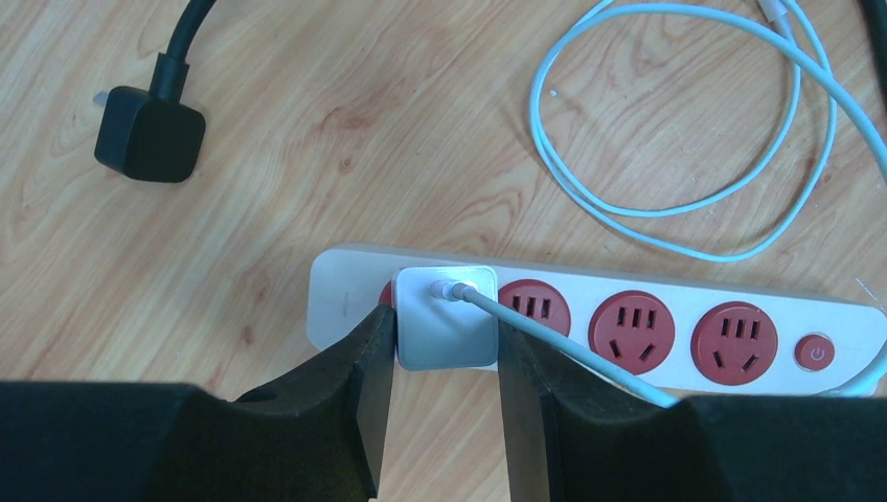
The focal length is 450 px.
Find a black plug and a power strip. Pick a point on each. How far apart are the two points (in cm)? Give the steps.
Black plug: at (152, 130), depth ≈ 18.1 cm
Power strip: at (820, 328), depth ≈ 19.2 cm
Offset in the image plane ≈ 29.2 cm
Depth offset = 19.2 - 18.1 = 1.1 cm
Distance = √(offset in the image plane² + depth offset²) = √(29.2² + 1.1²) = 29.2 cm
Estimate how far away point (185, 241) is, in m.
0.215
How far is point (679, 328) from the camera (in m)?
0.192
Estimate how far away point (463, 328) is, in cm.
13.9
